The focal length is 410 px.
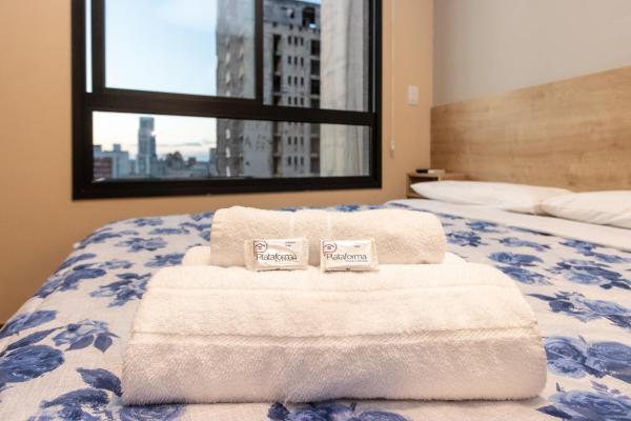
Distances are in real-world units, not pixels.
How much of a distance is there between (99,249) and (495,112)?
2.20 metres

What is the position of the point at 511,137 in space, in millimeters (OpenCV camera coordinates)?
(1112, -415, 2316)

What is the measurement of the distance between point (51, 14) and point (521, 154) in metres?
2.53

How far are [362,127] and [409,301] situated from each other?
8.16 feet

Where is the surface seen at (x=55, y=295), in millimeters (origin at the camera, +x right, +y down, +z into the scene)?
(-521, 169, 817)

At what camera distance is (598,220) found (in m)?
1.48

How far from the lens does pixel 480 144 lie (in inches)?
99.6

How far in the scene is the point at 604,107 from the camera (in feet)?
5.98

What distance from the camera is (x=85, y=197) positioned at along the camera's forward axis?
6.93 feet

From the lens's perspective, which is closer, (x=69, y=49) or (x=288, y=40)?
(x=69, y=49)

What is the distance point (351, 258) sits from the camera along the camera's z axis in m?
0.54

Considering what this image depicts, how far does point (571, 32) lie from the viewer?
2.03m

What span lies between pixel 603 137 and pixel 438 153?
3.82 ft

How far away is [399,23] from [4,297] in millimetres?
2845

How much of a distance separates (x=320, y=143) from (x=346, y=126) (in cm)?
22

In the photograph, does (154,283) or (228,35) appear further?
(228,35)

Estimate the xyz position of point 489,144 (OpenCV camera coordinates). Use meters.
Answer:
(1.05, -0.40, 2.47)

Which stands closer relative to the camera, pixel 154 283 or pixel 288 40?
pixel 154 283

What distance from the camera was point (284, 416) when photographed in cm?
44

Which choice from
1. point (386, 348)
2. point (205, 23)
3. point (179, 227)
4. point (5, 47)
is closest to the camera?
point (386, 348)

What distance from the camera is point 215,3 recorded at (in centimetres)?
249

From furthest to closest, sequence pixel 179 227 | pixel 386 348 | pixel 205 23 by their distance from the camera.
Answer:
pixel 205 23 → pixel 179 227 → pixel 386 348

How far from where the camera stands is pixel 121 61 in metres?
2.25
